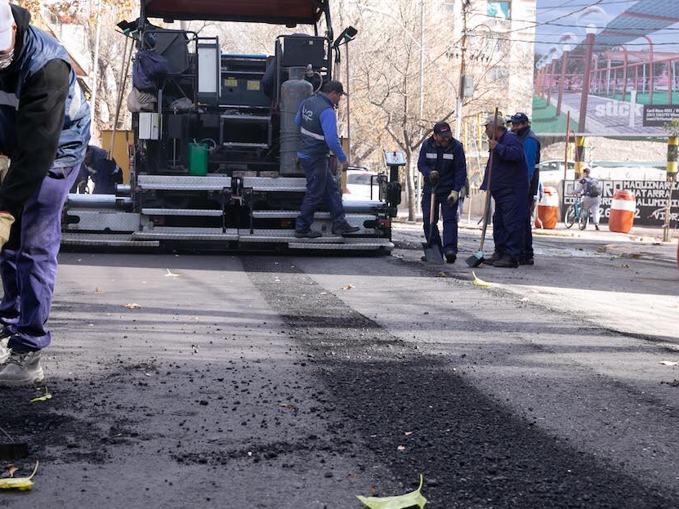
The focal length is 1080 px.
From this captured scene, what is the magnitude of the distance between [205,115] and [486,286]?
520 cm

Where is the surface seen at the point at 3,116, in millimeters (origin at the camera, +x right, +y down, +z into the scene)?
(-1522, -625, 4785)

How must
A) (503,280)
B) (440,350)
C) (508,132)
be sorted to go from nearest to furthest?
(440,350), (503,280), (508,132)

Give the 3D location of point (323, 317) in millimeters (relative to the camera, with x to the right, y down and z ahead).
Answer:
(-113, 431, 7410)

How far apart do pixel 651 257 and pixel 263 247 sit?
6.56 m

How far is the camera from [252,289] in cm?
910

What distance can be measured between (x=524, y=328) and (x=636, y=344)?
29.5 inches

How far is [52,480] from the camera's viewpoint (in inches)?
132

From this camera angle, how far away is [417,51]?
4776 centimetres

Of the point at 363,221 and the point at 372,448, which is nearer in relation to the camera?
the point at 372,448

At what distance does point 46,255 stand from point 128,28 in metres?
8.96

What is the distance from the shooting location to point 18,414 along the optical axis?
13.8 feet

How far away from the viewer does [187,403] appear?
4.52 metres

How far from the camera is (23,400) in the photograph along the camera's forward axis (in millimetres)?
4476

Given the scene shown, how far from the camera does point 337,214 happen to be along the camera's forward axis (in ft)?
41.8

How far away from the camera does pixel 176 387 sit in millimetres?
4826

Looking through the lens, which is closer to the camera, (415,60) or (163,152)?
(163,152)

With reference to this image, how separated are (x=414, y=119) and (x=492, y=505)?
42471 mm

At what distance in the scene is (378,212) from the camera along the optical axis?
43.1 ft

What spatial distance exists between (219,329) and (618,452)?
3.20 m

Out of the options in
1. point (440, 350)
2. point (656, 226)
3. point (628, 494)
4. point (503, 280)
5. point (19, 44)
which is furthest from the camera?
point (656, 226)

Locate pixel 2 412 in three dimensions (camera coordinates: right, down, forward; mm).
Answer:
(-1343, 631, 4245)

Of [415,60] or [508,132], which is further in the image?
[415,60]
